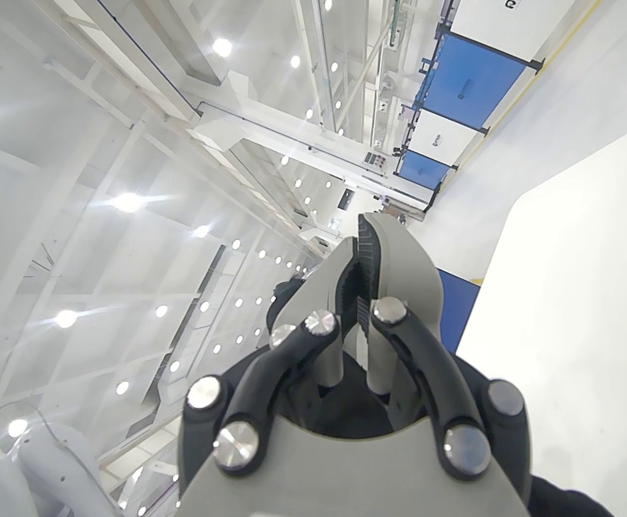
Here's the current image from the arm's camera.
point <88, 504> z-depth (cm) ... 41
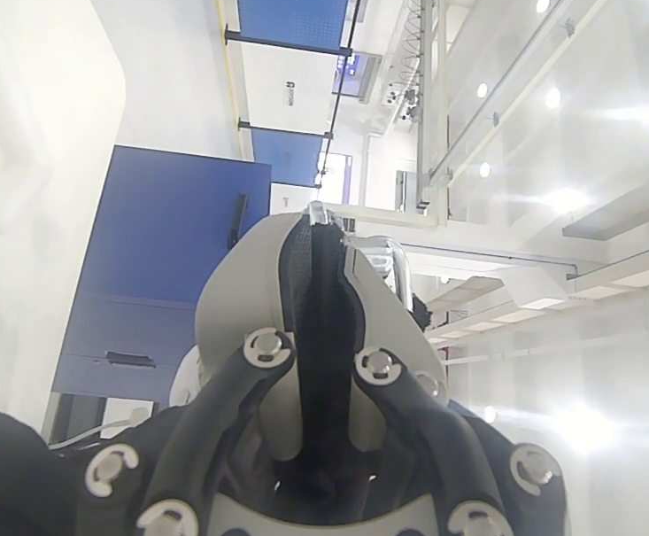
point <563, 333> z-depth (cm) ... 580
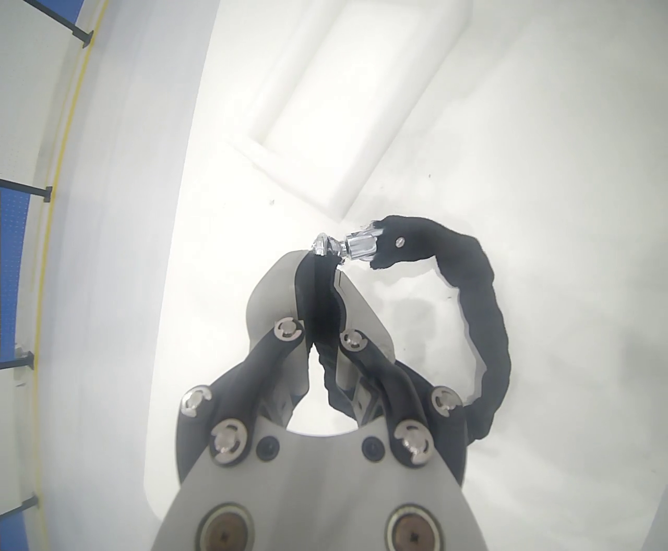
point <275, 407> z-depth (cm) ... 8
